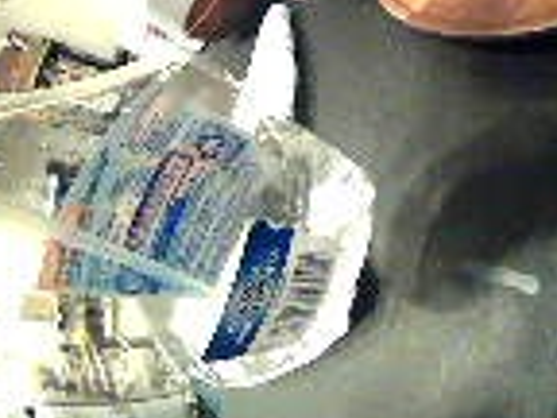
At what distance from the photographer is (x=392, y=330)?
0.195 meters

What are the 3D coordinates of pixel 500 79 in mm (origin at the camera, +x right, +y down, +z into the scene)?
(151, -88, 148)

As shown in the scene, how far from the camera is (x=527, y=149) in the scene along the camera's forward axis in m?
0.134

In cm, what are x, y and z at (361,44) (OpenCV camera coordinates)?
(7.8, -16.7, 25.7)

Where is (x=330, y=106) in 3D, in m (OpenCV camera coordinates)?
(0.050, -0.102, 0.277)

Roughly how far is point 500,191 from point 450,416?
0.513 ft

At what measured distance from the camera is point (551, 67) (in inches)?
4.71

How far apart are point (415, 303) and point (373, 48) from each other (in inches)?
9.15

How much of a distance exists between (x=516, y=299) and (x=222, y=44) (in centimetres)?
61.3

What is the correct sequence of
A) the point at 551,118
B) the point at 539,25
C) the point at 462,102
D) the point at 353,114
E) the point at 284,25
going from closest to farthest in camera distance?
the point at 539,25, the point at 551,118, the point at 462,102, the point at 353,114, the point at 284,25

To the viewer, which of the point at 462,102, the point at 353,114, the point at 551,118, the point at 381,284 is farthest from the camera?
the point at 353,114

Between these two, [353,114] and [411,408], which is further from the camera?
[353,114]

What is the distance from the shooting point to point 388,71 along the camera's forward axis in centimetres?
22.6

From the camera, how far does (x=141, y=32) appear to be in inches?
22.64

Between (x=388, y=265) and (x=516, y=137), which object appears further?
(x=388, y=265)

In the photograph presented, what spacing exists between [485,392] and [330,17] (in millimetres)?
396

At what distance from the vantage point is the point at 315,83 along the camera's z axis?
0.302 meters

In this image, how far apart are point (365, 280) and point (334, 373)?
0.287 feet

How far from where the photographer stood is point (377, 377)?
0.654 feet

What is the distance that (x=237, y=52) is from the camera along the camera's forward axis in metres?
0.469

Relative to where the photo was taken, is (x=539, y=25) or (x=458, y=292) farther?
(x=458, y=292)

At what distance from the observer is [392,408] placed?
0.185m

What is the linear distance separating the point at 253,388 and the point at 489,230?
0.295 metres
